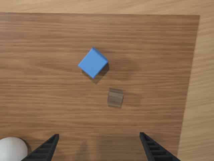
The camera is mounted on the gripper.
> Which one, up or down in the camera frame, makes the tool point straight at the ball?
Direction: down.
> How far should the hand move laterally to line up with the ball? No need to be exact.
Best guess: 5 inches left.
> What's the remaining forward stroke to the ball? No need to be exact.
4 inches more.
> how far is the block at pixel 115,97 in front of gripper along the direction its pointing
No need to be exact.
Roughly 4 inches.
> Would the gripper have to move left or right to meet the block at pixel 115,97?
Confirmed: right.
